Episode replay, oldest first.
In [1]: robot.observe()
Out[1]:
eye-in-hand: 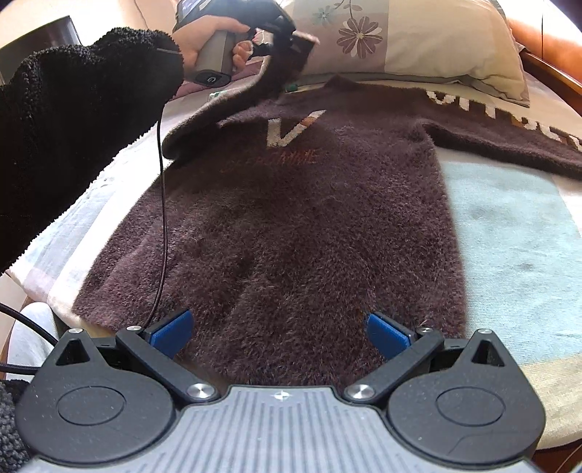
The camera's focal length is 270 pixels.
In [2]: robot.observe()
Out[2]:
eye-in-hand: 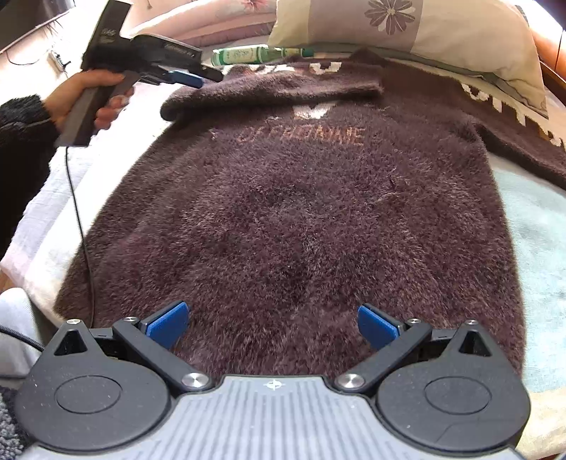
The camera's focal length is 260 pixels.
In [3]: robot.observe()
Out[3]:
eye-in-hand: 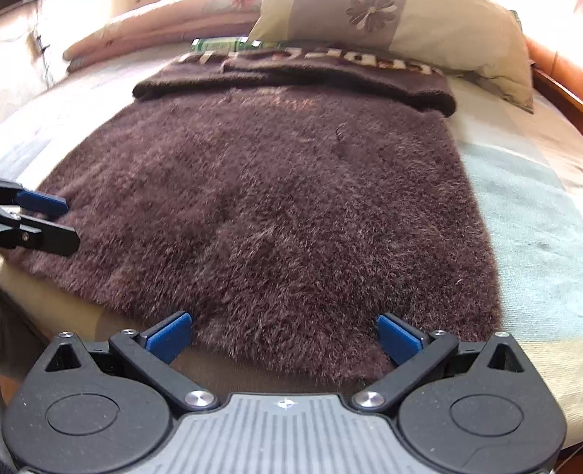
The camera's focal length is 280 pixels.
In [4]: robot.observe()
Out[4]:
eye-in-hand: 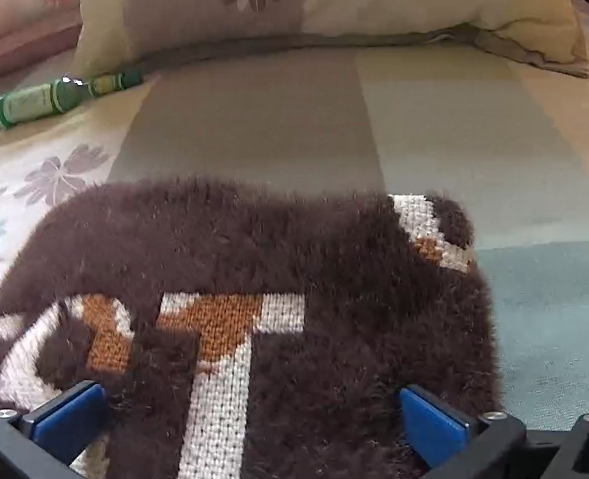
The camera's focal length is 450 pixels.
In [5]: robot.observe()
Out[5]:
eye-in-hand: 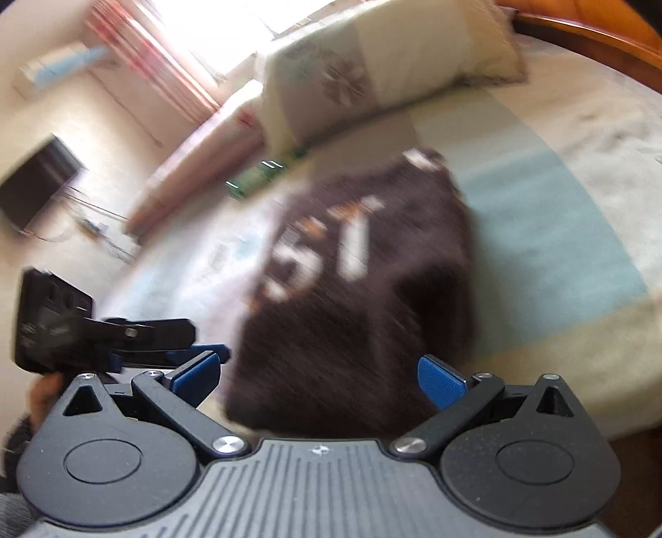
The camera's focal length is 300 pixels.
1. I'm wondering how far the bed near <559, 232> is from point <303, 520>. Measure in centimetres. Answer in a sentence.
In the real scene, point <303, 520> and the bed near <559, 232> are separated by 30.1 cm, point to point.
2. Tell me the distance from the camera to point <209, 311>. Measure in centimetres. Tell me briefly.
Measured from the camera, point <209, 311> is 51.6 cm away.
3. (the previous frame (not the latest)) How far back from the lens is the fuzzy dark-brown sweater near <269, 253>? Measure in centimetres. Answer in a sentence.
The estimated depth of the fuzzy dark-brown sweater near <269, 253> from the camera is 17.4 cm.
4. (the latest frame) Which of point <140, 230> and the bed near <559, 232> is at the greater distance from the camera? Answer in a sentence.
Looking at point <140, 230> and the bed near <559, 232>, the one further back is point <140, 230>.
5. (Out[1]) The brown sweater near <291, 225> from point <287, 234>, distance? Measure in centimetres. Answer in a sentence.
The vector from the brown sweater near <291, 225> to point <287, 234> has a length of 1.2 cm.
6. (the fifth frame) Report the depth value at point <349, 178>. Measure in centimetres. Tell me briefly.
The depth of point <349, 178> is 33.9 cm.
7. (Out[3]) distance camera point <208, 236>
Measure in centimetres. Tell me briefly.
The camera sees point <208, 236> at a depth of 17.9 cm.
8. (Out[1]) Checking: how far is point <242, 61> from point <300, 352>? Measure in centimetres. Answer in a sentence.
In the real scene, point <242, 61> and point <300, 352> are separated by 29.2 cm, point to point.
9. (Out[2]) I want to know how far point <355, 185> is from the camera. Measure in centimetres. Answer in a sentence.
From where the picture was taken, point <355, 185> is about 22.2 cm away.
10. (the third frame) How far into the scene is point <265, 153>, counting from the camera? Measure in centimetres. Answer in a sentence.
Seen from the camera, point <265, 153> lies at a depth of 23.9 cm.
